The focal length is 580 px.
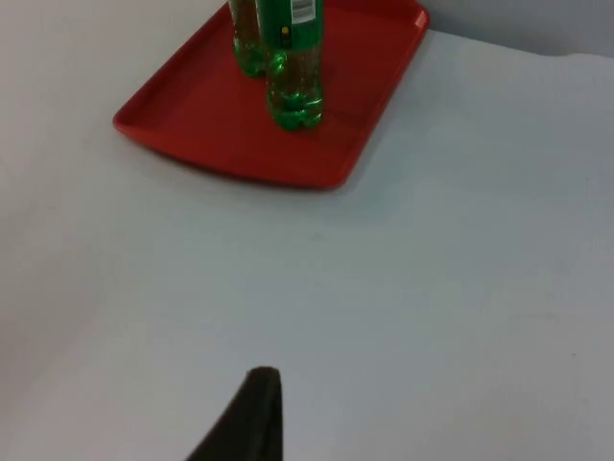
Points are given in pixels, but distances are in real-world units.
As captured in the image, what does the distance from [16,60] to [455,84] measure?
522 millimetres

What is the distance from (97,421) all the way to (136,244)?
0.533ft

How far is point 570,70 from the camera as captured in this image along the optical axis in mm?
666

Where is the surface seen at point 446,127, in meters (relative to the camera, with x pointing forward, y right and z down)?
(0.608, 0.146, -0.124)

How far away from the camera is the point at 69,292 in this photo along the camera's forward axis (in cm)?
48.4

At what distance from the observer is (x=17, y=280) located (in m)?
0.49

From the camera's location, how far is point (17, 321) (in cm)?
46.7

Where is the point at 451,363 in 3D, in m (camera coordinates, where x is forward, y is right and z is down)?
(0.431, 0.107, 0.085)

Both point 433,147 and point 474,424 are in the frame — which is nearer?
point 474,424

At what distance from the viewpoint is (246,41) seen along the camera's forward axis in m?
0.65

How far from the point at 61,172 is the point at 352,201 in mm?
288

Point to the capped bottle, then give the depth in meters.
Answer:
(295, 67), 0.557 meters

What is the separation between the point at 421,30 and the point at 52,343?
538mm

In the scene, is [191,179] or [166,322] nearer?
[166,322]

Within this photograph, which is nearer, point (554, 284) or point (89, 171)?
point (554, 284)

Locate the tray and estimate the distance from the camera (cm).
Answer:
(222, 144), 59.8 cm

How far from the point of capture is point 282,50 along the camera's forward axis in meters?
0.54

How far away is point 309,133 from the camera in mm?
605

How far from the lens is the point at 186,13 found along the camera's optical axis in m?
0.78
